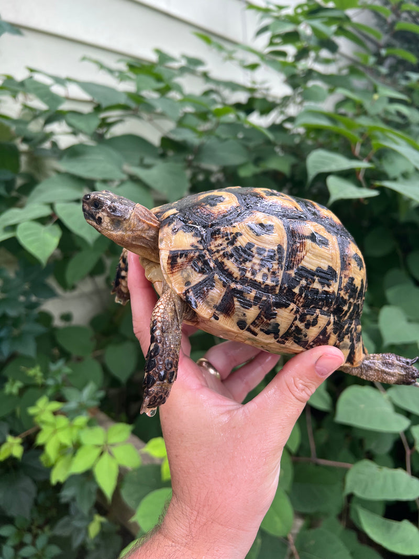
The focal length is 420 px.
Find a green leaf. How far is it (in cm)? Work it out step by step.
Position in the image: (368, 410)
Edge pixels: (338, 399), (409, 425)
Span in the image = √((409 − 338)² + (425 − 399)²) = 76 px
Real span ≈ 8.0 cm
Distance = focal length × real span / span in the image = 420 × 8.0 / 76 = 44.2 cm
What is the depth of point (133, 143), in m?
0.623
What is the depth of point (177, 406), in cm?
37.6
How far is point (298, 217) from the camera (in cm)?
40.8
